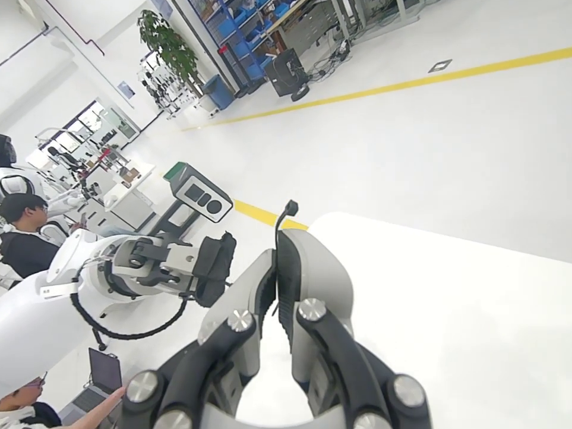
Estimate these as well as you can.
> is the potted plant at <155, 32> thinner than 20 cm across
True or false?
False.
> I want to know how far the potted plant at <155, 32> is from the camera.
4237 mm.
